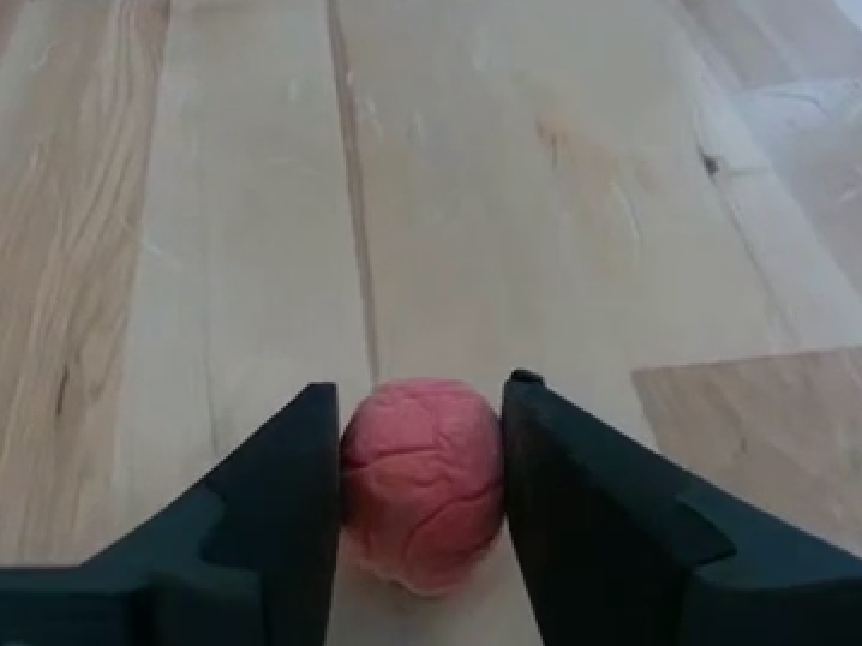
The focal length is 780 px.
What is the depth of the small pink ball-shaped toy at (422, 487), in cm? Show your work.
Actual size ≈ 2.8 cm
Endpoints: (422, 380), (422, 594)
Size in the image = 594 − 380 = 214 px
Distance = focal length × actual size ÷ size in the image = 780 × 2.8 ÷ 214 = 10.2 cm
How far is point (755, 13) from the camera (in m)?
0.205
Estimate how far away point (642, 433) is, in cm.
12.5
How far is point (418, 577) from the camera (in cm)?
10.1
